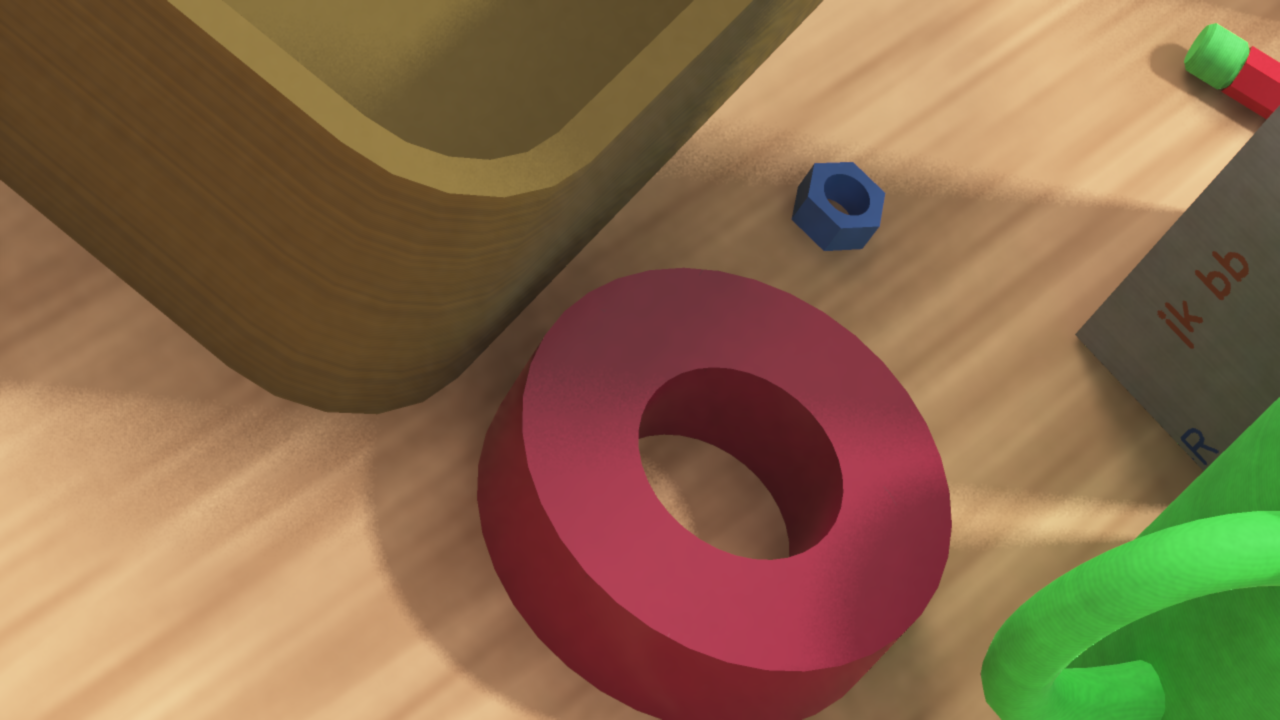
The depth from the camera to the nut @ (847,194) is 483mm.
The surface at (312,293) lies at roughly 404mm from the camera.
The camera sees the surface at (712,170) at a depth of 479mm.
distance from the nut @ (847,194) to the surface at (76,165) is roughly 133mm
